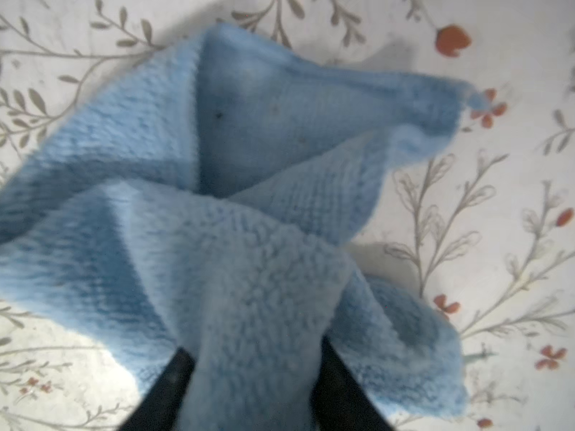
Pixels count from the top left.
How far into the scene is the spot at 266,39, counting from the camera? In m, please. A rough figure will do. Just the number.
0.07
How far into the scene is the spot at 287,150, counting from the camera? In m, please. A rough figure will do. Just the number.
0.08
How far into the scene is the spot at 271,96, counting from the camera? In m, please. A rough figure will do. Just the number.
0.08
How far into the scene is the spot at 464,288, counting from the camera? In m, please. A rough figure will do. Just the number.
0.11
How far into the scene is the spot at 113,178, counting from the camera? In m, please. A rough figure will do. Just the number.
0.07
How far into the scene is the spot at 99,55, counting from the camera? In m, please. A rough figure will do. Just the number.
0.07
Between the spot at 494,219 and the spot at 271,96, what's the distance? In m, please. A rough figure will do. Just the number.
0.10
